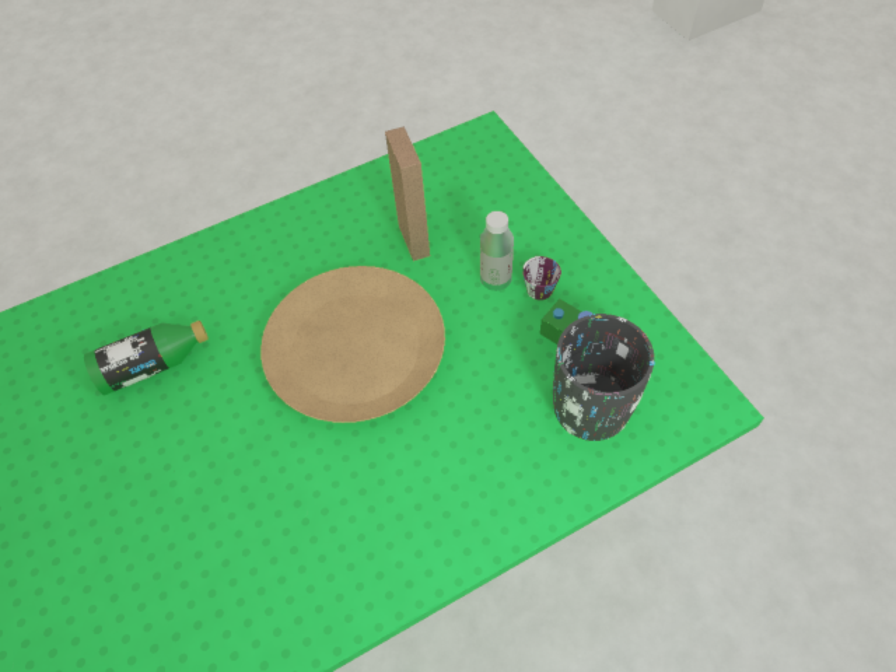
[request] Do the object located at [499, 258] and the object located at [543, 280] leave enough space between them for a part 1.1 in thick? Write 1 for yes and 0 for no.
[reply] 0
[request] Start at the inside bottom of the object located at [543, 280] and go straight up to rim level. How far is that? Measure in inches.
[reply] 1.6
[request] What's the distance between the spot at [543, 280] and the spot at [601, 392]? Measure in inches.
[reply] 11.7
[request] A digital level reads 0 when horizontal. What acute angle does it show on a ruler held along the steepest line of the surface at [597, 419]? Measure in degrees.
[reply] 88
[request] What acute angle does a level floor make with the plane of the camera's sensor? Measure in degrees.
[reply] 33
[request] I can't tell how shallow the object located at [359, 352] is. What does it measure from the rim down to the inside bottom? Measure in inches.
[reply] 0.8
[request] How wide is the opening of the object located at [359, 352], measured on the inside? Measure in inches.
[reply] 10.2
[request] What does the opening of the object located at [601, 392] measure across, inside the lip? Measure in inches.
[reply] 4.2
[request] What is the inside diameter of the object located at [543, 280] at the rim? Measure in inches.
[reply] 2.0
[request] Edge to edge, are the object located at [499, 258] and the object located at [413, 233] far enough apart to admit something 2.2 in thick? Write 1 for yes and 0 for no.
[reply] 1
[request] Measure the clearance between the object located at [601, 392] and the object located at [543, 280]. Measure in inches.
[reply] 4.8
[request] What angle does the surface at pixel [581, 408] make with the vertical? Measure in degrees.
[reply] 1
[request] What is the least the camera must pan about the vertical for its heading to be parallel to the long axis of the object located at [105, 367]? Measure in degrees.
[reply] 67
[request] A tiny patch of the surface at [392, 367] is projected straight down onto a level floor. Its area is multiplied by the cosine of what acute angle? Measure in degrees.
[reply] 0
